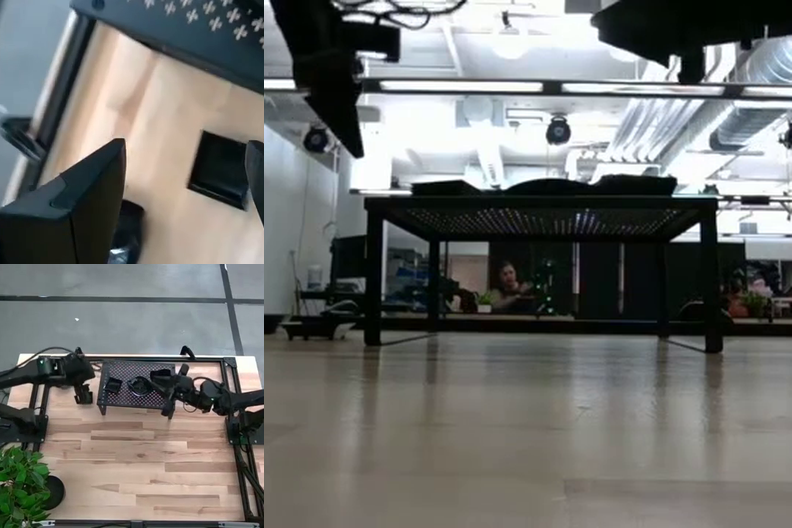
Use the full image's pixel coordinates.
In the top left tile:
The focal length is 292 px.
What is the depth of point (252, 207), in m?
0.290
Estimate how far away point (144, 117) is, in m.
0.339
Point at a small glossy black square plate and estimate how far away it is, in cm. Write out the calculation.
Pixel: (219, 172)
Endpoints: (215, 198), (232, 140)
Apparent size = √((232 - 215)² + (198 - 140)²) = 60 px
Real size ≈ 6.1 cm
Distance = focal length × real size / apparent size = 292 × 6.1 / 60 = 29.7 cm
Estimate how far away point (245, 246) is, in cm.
29.0
